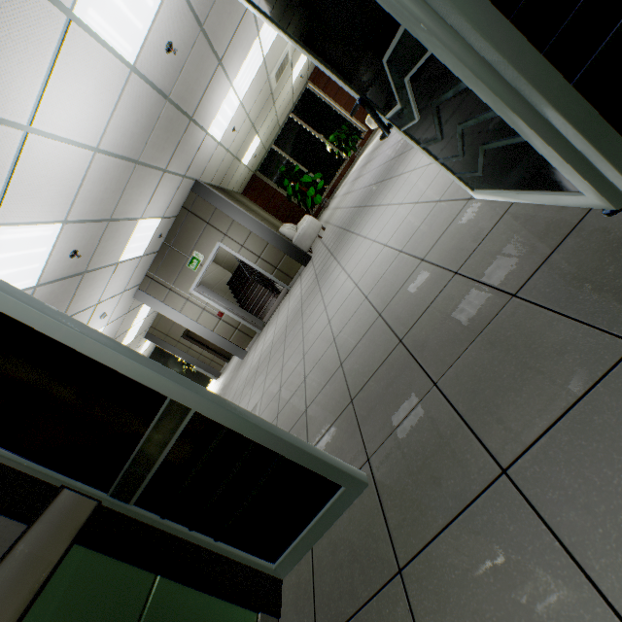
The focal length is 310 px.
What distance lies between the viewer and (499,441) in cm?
100

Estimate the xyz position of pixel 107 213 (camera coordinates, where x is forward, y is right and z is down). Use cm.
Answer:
(471, -308, -148)

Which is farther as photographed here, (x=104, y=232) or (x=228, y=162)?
(x=228, y=162)

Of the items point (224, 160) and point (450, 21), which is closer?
point (450, 21)

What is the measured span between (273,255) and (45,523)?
7084mm

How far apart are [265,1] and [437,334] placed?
1.84m

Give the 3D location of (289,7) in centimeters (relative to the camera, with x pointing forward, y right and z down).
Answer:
(139, -10, -136)

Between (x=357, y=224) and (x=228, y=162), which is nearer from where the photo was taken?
(x=357, y=224)

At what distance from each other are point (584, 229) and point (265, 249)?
7.16m

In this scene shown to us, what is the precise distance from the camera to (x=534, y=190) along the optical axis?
4.62 feet

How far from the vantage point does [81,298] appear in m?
5.53

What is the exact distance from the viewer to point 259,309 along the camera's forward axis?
10.4 meters

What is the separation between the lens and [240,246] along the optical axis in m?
7.83

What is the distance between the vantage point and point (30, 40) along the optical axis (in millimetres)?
2365

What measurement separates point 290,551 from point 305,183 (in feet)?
43.1

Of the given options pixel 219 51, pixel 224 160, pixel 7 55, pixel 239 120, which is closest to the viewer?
pixel 7 55

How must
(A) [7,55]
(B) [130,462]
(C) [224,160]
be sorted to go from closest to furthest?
(B) [130,462], (A) [7,55], (C) [224,160]

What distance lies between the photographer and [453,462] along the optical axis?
111 centimetres

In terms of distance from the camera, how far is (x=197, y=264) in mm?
7898

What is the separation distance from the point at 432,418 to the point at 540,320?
557 mm

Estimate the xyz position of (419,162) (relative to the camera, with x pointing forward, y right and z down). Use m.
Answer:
(3.86, 1.34, -1.84)

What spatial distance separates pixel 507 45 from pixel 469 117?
29 cm

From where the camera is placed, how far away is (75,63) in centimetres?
281
